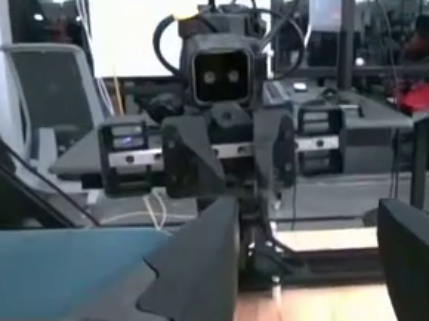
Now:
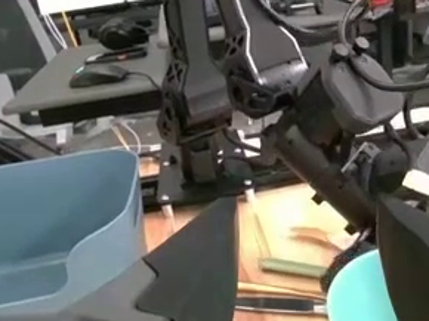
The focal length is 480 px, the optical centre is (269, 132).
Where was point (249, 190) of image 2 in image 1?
[276, 286]
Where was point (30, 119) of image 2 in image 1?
[67, 176]
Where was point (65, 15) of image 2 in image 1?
[117, 80]
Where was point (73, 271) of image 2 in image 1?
out of view
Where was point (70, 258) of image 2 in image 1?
out of view
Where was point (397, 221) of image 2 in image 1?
on the gripper
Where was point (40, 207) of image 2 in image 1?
[73, 276]
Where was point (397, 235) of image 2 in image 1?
on the gripper
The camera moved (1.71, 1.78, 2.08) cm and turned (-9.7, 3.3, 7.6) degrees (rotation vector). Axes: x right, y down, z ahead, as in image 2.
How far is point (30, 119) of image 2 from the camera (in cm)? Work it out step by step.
In image 1: (67, 176)
Lens distortion: small
Corrected for the turn = (67, 176) rotated by (9.7, -3.3, -7.6) degrees = (37, 124)
Shift in x = 37 - 30 = 7 px, too small to triangulate
Depth ≈ 134.1 cm
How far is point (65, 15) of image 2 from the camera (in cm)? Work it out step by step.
In image 1: (117, 80)
Lens distortion: small
Corrected for the turn = (117, 80) rotated by (9.7, -3.3, -7.6) degrees = (69, 18)
Shift in x = 69 - 65 = 4 px, too small to triangulate
Depth ≈ 305.1 cm
